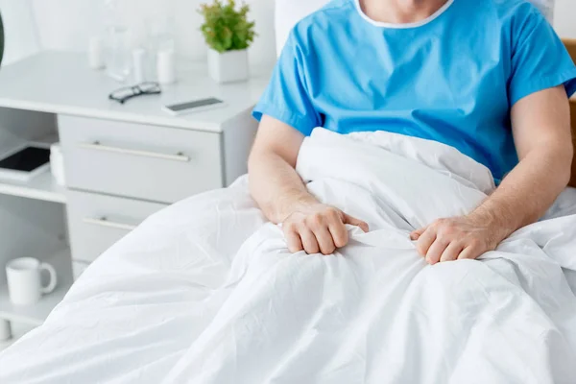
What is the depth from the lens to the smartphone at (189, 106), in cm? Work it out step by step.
Opposite edges: (165, 110), (223, 100)
Actual size across the view ≈ 14.1 cm
Size in the image = √((223 − 165)² + (110 − 100)²) = 59 px
Focal length ≈ 860 px
Distance from the camera = focal length × actual size / size in the image = 860 × 14.1 / 59 = 205.5 cm
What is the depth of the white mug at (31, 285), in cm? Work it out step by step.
Opposite edges: (7, 281), (57, 281)
Actual size across the view ≈ 14.0 cm
Size in the image = 57 − 7 = 50 px
Distance from the camera = focal length × actual size / size in the image = 860 × 14.0 / 50 = 240.8 cm
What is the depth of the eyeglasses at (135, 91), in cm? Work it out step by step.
Opposite edges: (109, 99), (160, 85)
Actual size across the view ≈ 13.4 cm
Size in the image = √((160 − 109)² + (99 − 85)²) = 53 px
Distance from the camera = focal length × actual size / size in the image = 860 × 13.4 / 53 = 217.4 cm
